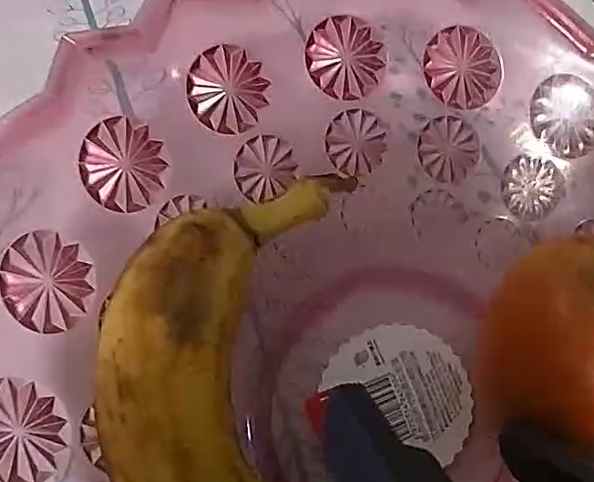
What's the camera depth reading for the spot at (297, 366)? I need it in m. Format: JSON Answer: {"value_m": 0.179}
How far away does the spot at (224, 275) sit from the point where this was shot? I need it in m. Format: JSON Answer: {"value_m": 0.147}
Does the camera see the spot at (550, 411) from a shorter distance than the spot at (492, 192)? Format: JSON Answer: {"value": true}
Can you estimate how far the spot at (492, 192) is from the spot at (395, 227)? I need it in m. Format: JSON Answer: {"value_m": 0.039}
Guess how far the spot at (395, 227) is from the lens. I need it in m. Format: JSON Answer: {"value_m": 0.199}
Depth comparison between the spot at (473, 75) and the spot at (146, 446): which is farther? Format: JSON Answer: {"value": "spot at (473, 75)"}
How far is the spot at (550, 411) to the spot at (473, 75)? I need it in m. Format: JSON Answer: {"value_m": 0.116}
